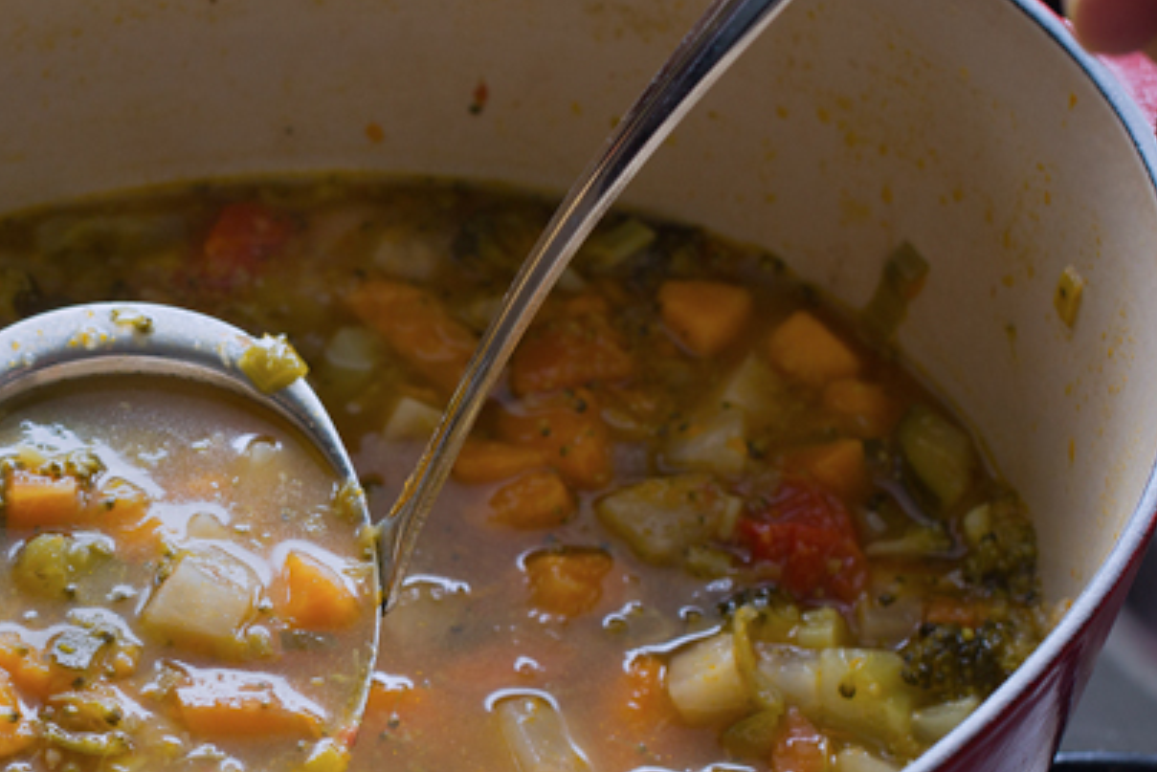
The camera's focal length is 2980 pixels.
Prompt: Give me the width of the tomato chunk at (808, 540), please. In inches, please. Tell me briefly.
Response: 0.7 inches or so.

Prompt: Find the distance between the diced carrot at (239, 707) and the camera. In inches, please. Tell me briefly.
Response: Looks like 19.3 inches.

Prompt: Give an estimate of the overall length of the diced carrot at (239, 707). In inches, please. Tell me briefly.
Response: Estimated 0.9 inches.

Prompt: Estimate the real-world distance between the tomato chunk at (808, 540) and the diced carrot at (239, 707). In inches, please. Tell me briefly.
Response: About 4.5 inches.

